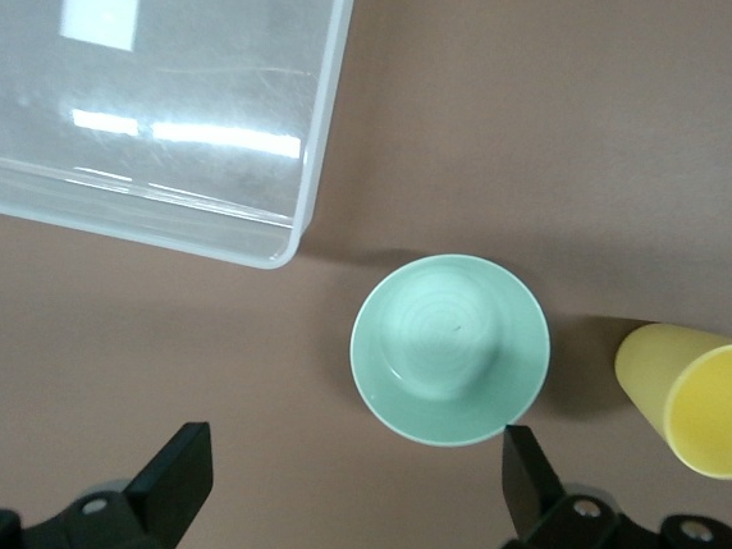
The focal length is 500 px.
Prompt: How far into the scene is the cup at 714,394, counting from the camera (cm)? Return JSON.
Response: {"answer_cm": 32.0}

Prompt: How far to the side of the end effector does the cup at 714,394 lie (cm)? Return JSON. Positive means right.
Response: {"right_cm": 22.3}

